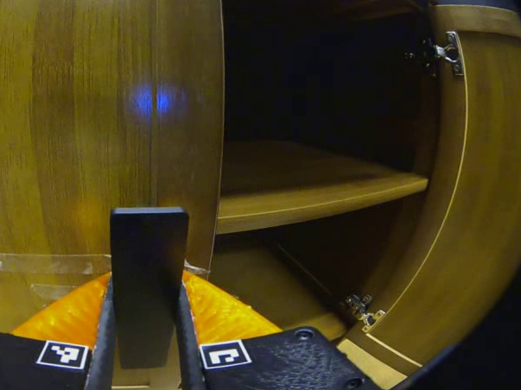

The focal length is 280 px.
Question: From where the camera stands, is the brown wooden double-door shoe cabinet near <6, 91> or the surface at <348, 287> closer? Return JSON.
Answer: {"value": "brown wooden double-door shoe cabinet near <6, 91>"}

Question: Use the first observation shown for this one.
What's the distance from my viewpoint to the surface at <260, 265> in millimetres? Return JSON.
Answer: {"value_mm": 535}

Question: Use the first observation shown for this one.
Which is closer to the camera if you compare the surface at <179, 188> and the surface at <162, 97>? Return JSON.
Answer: {"value": "surface at <162, 97>"}

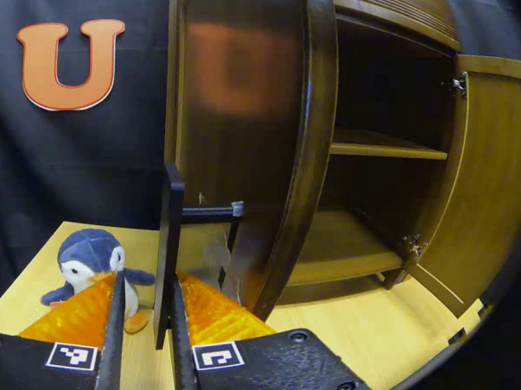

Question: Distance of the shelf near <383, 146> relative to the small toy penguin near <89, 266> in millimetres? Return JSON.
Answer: {"value_mm": 480}

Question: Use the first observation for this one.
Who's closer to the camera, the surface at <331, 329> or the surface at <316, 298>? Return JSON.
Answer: {"value": "surface at <331, 329>"}

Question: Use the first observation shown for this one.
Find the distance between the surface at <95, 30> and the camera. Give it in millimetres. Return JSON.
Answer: {"value_mm": 80}

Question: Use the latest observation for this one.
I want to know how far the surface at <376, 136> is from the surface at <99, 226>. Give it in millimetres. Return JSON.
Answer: {"value_mm": 778}

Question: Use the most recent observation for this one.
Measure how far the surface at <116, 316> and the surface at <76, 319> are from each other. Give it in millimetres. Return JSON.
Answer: {"value_mm": 16}

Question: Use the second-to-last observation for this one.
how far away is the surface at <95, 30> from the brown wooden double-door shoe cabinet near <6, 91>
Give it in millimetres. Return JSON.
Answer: {"value_mm": 52}

